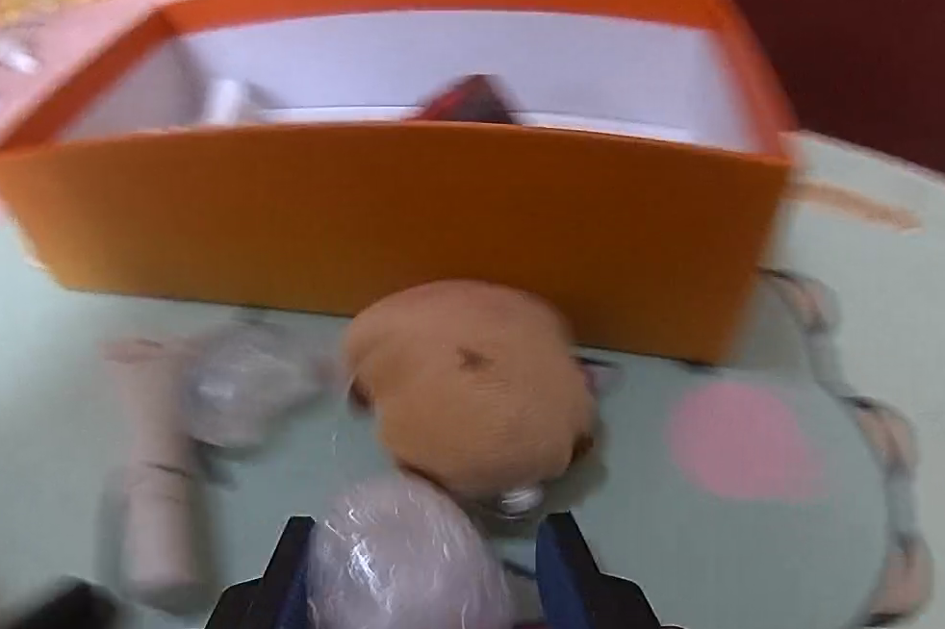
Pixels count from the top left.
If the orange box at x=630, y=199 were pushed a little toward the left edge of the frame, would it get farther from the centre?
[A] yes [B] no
[B]
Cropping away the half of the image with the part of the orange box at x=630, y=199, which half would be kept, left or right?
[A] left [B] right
[A]
